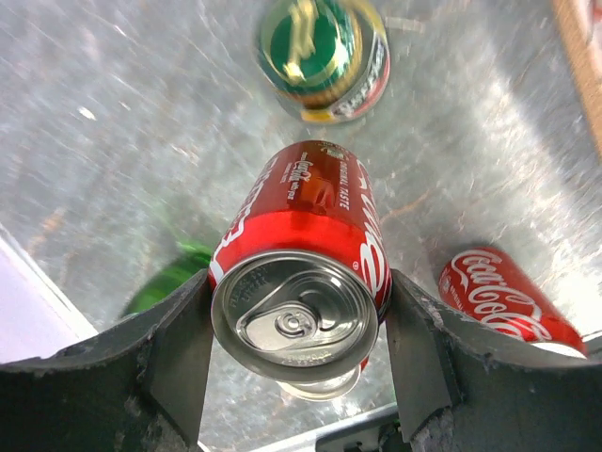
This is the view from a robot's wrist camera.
The point at x=427, y=208 has a depth from the camera of 29.0 centimeters.
The point at x=423, y=145 and the point at x=171, y=368 differ in depth, and the closer of them is the point at x=171, y=368.
The camera sees the point at x=493, y=69 at a depth of 24.9 centimeters.
Taking depth into account, the point at x=427, y=208 and the point at x=67, y=241 are 32.6 centimeters apart.
The distance separating the point at x=154, y=333 and the point at x=423, y=145 is roughly 24.1 centimeters.
